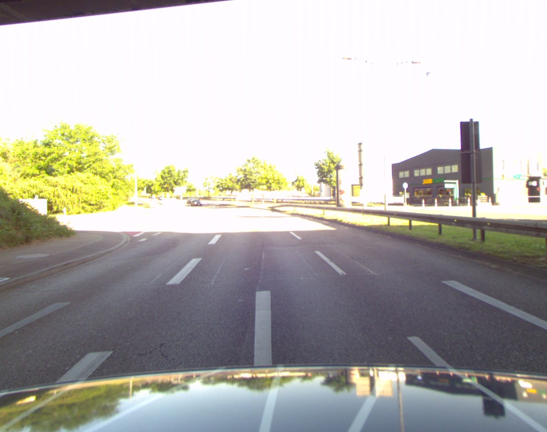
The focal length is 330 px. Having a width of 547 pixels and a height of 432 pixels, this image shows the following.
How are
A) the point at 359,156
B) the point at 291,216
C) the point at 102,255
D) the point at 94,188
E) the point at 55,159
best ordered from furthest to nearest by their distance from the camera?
the point at 55,159
the point at 94,188
the point at 291,216
the point at 359,156
the point at 102,255

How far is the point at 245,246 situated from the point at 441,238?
6.56 metres

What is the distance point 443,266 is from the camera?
7533mm

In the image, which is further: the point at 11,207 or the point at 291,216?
the point at 291,216

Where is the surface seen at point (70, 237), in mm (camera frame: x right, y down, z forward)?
(-8822, 905, 14724)

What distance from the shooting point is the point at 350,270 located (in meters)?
7.58

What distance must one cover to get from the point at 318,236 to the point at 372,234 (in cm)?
224

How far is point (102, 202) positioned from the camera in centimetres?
4633

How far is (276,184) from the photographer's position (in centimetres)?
5060

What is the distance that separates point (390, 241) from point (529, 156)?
4365 centimetres

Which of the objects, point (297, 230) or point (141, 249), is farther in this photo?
point (297, 230)

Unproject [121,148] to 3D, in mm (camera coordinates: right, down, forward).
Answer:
(-26164, -11876, 57625)

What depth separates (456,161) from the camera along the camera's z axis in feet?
147

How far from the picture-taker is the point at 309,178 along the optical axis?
2545 inches

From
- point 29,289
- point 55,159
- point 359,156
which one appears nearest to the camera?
point 29,289

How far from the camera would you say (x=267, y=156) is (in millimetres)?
51809

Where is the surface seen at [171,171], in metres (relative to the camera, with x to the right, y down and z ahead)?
(-17.24, -7.65, 56.45)

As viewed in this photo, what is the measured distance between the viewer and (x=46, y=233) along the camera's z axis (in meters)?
13.1

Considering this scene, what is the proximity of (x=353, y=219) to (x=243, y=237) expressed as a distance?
7.79 m

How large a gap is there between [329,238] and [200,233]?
7.70 metres

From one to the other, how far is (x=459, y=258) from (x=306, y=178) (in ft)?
189

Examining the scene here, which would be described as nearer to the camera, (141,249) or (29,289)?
(29,289)

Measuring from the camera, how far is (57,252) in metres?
11.0
